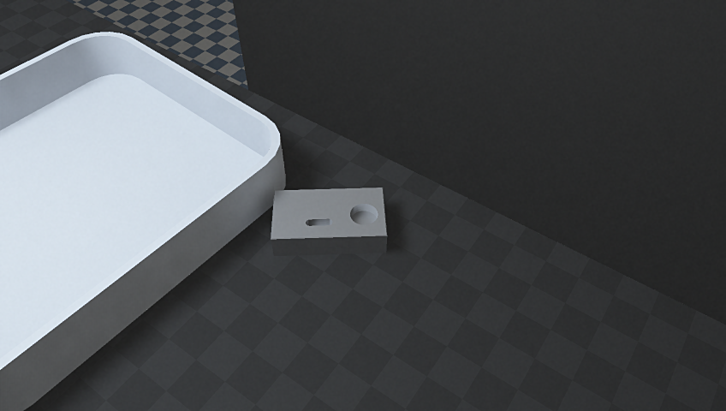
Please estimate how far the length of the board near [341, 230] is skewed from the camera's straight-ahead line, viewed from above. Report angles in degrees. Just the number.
87
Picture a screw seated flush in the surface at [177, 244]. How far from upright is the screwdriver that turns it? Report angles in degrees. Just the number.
90
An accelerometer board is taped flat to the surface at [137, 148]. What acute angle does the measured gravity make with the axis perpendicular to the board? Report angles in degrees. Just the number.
0
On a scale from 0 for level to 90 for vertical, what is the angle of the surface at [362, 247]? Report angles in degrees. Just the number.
90
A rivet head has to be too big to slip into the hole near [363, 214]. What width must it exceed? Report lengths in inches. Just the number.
0.8
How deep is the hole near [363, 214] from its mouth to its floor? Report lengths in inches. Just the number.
0.3
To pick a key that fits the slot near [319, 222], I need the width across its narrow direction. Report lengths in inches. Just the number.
0.2
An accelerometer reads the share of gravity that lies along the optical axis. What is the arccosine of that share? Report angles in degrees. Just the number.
41
